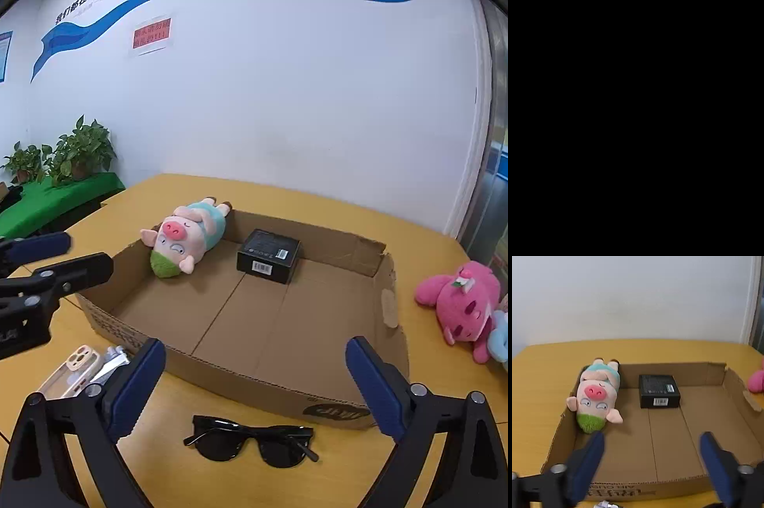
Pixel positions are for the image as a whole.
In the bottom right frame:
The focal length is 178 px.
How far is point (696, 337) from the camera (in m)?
0.970
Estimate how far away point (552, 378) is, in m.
0.558
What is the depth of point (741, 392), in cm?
45.3
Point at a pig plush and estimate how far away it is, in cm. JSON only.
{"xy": [596, 394], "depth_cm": 33.9}
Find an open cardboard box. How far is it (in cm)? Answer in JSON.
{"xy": [752, 425], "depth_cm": 39.6}
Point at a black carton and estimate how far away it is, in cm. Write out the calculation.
Location: (658, 391)
Edges: (639, 391), (679, 391)
Size in pixels = 679 - 639 = 40 px
Real size ≈ 10.3 cm
Distance from the camera = focal length * real size / size in pixels = 178 * 10.3 / 40 = 45.8 cm
